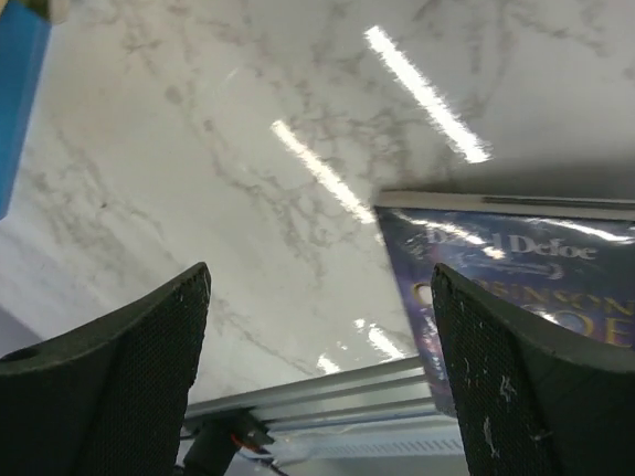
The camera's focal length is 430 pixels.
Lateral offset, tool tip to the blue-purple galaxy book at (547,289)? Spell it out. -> five inches to the right
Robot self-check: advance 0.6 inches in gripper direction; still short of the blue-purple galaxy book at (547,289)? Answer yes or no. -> yes
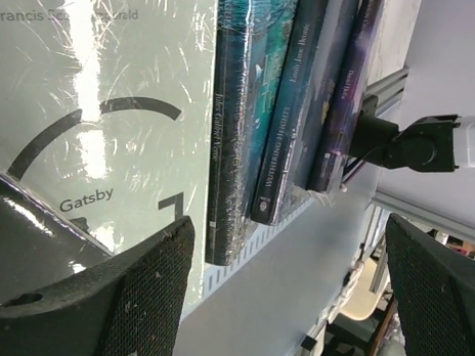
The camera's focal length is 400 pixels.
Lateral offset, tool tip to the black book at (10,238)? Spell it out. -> four inches to the left
